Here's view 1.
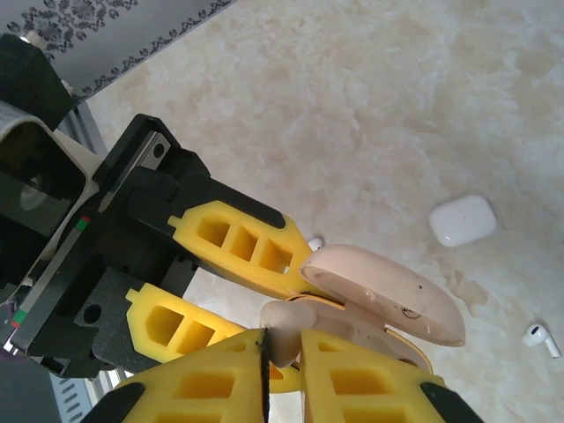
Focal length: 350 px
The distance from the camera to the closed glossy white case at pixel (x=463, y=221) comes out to 34 cm.
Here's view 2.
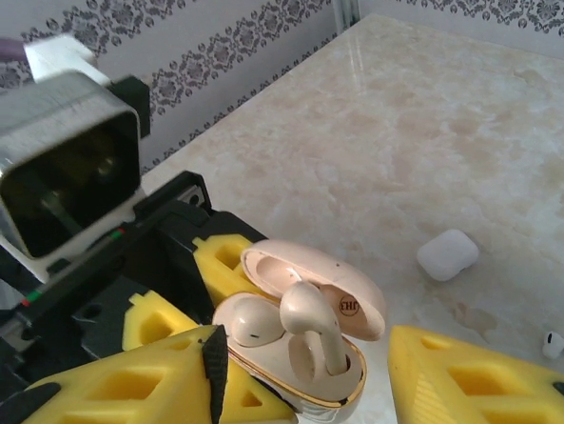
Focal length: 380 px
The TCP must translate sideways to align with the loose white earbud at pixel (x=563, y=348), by 23 cm right.
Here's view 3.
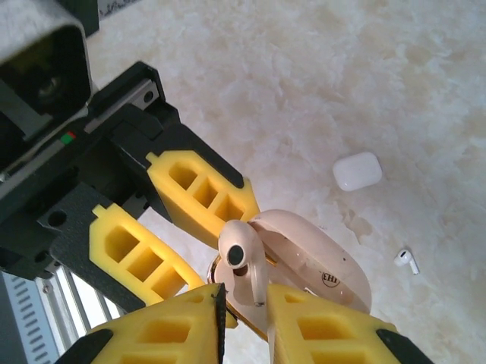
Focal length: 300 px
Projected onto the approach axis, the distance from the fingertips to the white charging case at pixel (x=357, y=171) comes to 29 cm.
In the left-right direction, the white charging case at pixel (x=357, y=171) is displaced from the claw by 15 cm right.
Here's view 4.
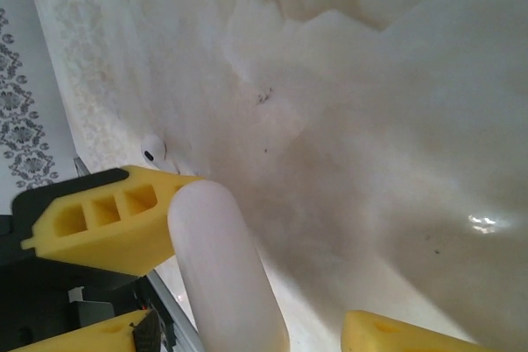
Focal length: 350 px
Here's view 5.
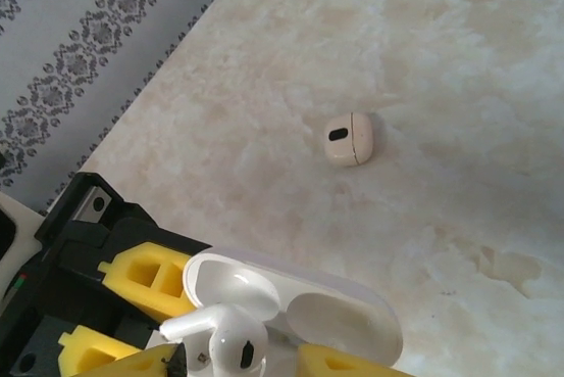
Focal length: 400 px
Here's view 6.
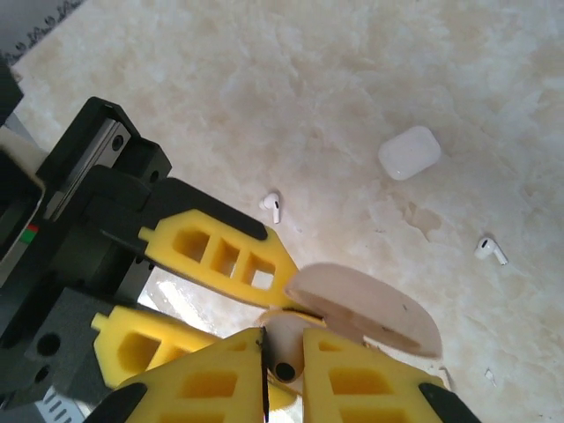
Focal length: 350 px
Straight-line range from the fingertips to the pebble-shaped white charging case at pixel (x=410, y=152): 31 cm.
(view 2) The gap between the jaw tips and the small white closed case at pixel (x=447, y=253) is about 33 cm.
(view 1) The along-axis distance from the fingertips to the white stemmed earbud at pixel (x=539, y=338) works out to 16 cm.
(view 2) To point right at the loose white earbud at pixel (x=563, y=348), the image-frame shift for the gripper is down.
